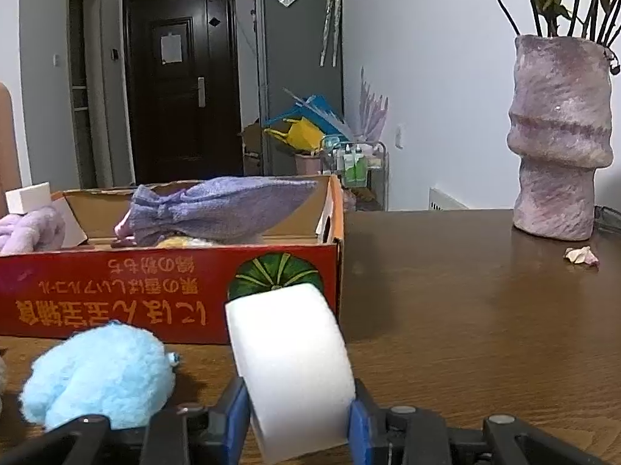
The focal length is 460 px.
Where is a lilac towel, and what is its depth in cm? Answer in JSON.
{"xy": [219, 209], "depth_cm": 30.0}
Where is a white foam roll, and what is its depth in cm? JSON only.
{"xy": [287, 341], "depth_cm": 12.0}
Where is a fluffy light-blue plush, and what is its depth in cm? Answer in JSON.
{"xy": [114, 371], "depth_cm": 20.6}
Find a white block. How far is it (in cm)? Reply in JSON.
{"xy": [29, 198], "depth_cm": 32.6}
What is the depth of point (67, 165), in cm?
291.5
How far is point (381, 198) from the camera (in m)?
2.038
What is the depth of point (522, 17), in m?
0.764
